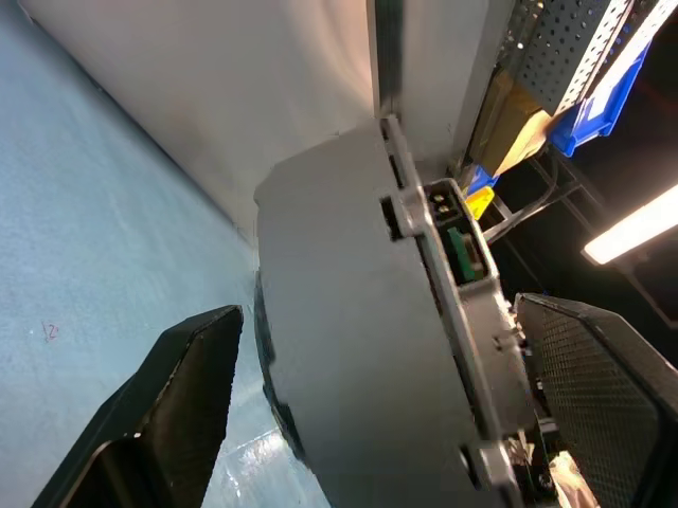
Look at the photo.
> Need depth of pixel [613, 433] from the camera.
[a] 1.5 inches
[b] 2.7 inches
[b] 2.7 inches
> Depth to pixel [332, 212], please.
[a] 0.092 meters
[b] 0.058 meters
[a] 0.092 meters
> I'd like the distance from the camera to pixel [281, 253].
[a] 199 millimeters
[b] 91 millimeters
[b] 91 millimeters
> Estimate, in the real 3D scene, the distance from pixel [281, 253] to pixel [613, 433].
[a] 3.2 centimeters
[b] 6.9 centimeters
[b] 6.9 centimeters
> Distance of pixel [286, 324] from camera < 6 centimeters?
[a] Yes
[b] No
[b] No
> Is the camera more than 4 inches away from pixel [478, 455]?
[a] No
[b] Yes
[a] No
